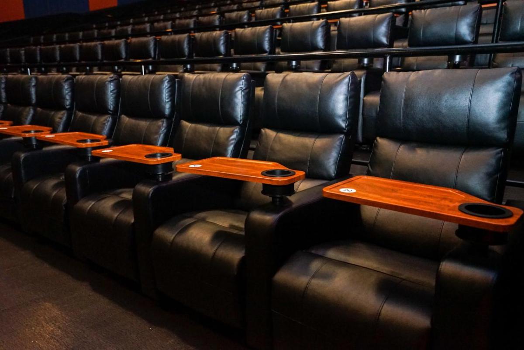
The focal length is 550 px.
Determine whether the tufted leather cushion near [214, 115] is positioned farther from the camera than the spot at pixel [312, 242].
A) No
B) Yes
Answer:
B
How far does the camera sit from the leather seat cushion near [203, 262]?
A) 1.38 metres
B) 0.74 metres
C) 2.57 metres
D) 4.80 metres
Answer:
C
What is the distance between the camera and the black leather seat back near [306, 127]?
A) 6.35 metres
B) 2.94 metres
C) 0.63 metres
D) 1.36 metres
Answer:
B
